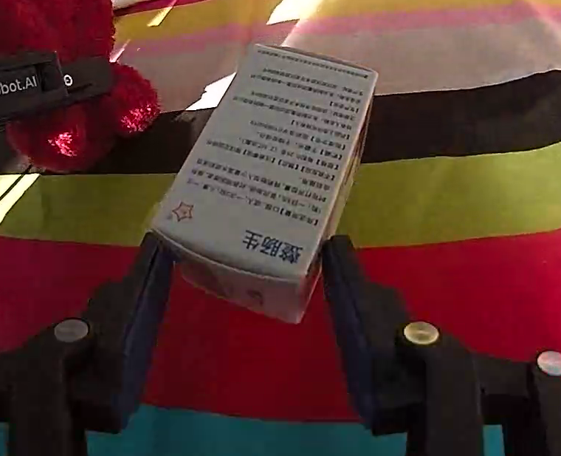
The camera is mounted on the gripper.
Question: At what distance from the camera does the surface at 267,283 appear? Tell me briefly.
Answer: 10.9 centimeters.

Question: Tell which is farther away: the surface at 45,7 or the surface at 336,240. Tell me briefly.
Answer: The surface at 45,7 lies farther out.

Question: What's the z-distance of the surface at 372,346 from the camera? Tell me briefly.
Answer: Depth: 8.4 centimeters.

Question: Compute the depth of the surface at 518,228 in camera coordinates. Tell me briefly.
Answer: Its depth is about 16.5 centimeters.

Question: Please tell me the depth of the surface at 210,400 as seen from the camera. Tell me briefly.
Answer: Depth: 15.2 centimeters.

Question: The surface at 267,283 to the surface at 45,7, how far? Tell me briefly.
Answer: roughly 15.6 centimeters

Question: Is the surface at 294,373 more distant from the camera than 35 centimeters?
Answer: No.

